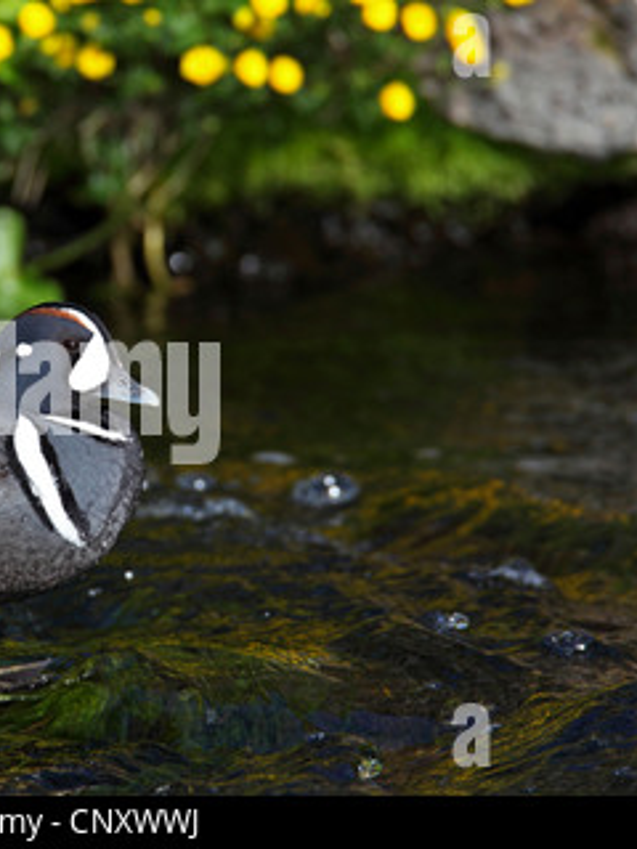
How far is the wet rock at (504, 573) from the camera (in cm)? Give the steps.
Edges: (469, 572), (549, 585)
Actual size ≈ 23.7 cm
Size in pixels = √((549 − 469)² + (585 − 572)²) = 81 px
Focal length ≈ 1670 px
Distance = focal length × actual size ÷ size in pixels = 1670 × 23.7 ÷ 81 = 488.6 cm
